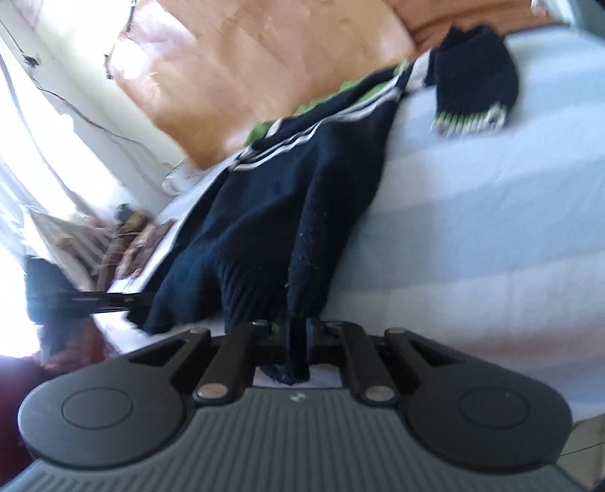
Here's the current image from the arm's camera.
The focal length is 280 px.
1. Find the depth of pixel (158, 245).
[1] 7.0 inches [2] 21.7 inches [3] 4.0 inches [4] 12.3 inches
2
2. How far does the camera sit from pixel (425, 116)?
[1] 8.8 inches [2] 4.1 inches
1
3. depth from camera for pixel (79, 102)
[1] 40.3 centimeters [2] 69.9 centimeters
2
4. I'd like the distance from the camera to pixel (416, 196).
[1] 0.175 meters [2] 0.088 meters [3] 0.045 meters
1
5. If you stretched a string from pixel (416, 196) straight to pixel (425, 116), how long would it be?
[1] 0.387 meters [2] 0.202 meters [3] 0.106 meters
3
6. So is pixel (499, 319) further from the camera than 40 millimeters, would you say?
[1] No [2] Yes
2
